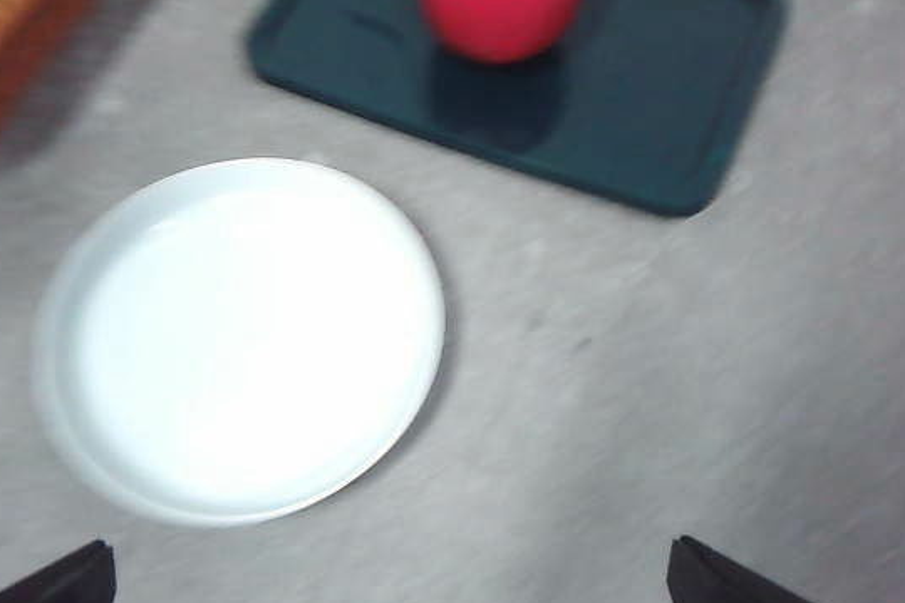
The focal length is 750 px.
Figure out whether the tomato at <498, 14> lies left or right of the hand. Right
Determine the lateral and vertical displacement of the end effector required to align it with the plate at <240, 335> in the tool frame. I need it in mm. 72 mm left / 38 mm down
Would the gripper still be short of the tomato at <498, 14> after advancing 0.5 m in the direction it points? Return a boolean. False
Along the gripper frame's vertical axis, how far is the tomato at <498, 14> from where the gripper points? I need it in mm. 105 mm up
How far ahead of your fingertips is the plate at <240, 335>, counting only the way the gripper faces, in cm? 24.1 cm
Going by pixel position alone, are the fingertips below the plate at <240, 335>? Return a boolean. True
